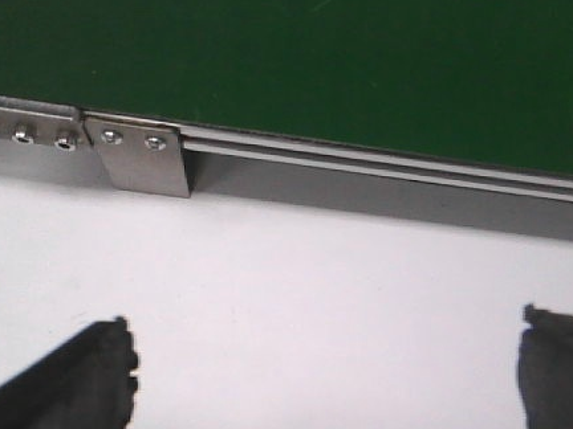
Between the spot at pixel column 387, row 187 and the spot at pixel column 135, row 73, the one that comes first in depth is the spot at pixel column 135, row 73.
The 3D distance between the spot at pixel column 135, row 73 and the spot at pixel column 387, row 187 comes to 130mm.
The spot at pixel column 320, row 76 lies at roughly 248mm from the camera.
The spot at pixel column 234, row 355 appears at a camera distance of 282mm.
